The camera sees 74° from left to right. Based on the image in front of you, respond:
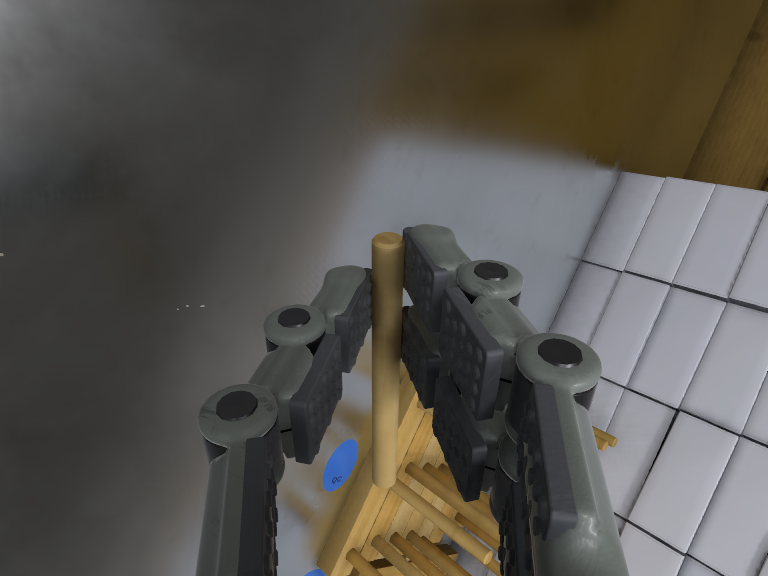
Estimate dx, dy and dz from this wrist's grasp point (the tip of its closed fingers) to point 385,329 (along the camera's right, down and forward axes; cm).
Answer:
(-0.1, 0.7, 0.3)

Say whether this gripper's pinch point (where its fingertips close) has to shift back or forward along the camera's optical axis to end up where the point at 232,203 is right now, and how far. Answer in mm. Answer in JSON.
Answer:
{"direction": "forward", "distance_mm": 95}

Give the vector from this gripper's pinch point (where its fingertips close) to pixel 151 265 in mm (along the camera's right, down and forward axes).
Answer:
(-102, -15, 77)

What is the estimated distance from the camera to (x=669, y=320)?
1.544 feet

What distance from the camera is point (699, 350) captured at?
1.475ft

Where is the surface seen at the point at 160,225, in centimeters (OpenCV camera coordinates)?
(-9.6, -2.7, 22.0)

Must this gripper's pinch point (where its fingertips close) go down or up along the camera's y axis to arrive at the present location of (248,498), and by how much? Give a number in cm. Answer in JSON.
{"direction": "down", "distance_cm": 2.8}

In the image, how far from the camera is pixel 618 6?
0.432 m

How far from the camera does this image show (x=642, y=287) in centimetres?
48.9

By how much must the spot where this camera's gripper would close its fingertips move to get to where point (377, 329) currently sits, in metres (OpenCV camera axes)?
(-0.003, 0.007, 0.004)

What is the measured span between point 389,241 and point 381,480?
0.311 feet

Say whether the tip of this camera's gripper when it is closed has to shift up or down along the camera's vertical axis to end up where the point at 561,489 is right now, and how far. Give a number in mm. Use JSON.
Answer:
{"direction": "down", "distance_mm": 22}

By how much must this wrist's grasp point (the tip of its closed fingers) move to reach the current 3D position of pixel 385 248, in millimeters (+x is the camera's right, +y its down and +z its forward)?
(-1, -16, -11)

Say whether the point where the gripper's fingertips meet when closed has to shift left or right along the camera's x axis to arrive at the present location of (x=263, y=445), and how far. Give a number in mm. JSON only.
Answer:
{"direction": "left", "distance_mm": 23}

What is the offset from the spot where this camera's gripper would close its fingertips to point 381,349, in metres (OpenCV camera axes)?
(-0.002, 0.013, 0.008)

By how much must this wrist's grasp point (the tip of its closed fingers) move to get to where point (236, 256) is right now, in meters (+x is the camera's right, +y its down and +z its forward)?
(-0.073, -0.021, 0.105)

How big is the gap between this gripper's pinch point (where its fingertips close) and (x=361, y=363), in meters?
0.201

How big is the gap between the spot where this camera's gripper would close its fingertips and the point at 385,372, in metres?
0.024
